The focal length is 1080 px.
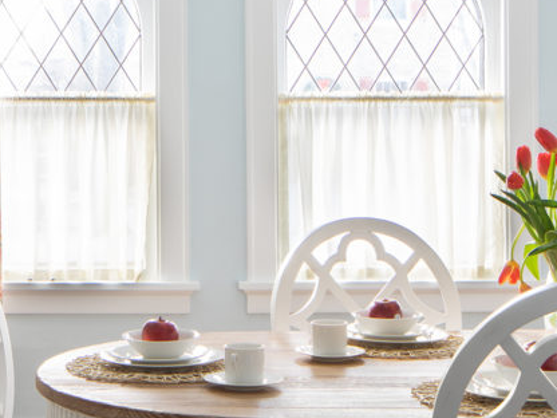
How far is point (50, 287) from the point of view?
389 cm

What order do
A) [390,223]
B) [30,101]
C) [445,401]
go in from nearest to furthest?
1. [445,401]
2. [390,223]
3. [30,101]

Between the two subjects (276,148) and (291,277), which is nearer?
(291,277)

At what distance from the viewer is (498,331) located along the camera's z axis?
1.59 meters

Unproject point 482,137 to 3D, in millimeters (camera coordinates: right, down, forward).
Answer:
(753, -268, 4049)

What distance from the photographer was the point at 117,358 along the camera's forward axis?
2.26 meters

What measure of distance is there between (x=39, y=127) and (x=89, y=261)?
53 cm

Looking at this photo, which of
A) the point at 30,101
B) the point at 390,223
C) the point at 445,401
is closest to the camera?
the point at 445,401

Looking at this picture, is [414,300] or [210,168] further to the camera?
[210,168]

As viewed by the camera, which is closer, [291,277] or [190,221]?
[291,277]

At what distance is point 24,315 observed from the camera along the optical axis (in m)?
3.91

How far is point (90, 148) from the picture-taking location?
3930 mm

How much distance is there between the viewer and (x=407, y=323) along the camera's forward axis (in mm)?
2566

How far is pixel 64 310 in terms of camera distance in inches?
154

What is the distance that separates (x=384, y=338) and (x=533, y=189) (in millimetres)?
508

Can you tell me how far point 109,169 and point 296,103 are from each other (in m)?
0.73

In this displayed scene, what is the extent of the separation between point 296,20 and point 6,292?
1467 millimetres

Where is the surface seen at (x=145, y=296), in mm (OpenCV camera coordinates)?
(-487, 319, 3928)

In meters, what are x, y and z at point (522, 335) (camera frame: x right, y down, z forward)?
(0.61, 0.32, 2.79)

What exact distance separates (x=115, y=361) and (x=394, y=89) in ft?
6.92

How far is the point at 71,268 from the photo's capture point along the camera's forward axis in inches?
156

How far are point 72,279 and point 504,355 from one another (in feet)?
7.12

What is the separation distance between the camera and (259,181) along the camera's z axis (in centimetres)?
395
